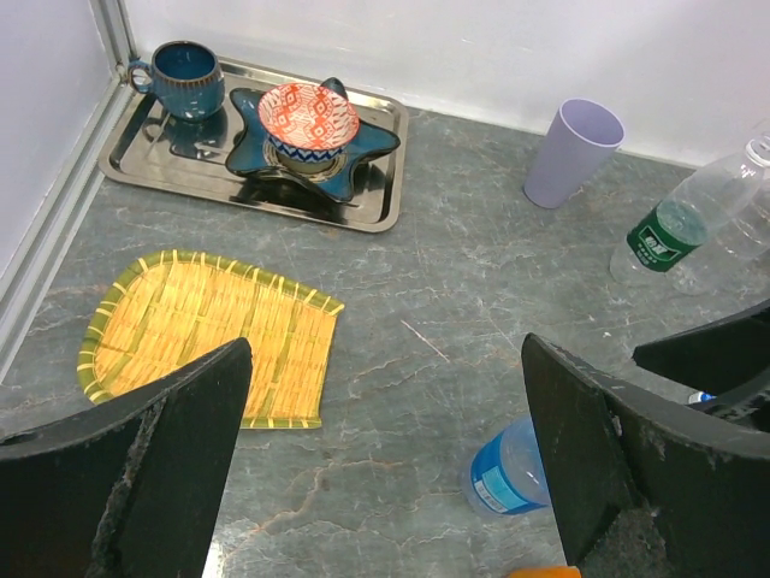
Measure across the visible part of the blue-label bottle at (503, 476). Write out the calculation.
Real span ≈ 6.5 cm
Opposite edges: (494, 437), (513, 515)
Span in the image = sqrt((513 - 494)^2 + (515 - 437)^2) = 80 px
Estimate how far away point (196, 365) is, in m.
0.117
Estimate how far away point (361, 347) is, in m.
0.485
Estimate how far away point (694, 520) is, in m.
0.067
